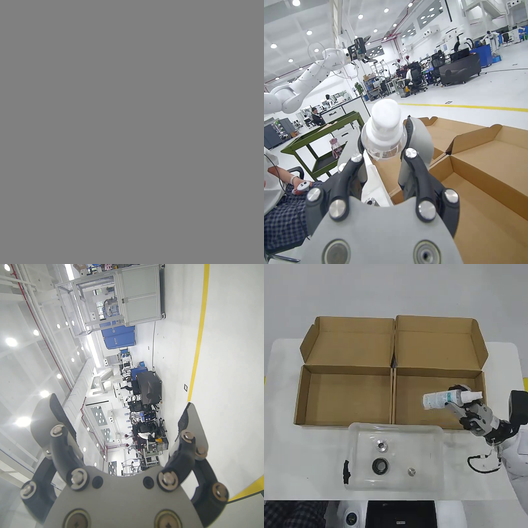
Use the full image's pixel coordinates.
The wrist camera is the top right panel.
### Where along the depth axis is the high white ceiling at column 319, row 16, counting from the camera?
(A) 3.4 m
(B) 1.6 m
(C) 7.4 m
A

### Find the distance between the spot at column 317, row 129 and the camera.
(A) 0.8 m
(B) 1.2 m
B

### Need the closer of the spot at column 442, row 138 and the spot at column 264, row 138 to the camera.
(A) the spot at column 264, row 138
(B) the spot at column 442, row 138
B

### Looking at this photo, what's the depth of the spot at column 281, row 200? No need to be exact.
0.6 m

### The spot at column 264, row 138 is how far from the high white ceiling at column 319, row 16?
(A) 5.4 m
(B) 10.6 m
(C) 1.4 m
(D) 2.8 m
A

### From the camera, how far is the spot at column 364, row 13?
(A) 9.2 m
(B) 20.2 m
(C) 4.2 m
C

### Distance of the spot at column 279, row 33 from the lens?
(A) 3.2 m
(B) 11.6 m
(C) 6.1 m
A

